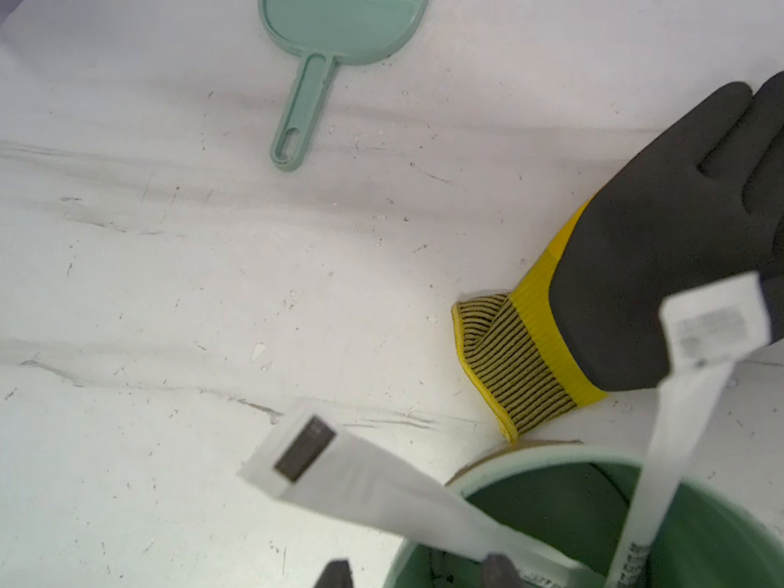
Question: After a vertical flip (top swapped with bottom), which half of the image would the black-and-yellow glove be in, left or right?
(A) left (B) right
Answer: (B)

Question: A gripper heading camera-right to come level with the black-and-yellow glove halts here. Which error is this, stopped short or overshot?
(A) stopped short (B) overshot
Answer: (A)

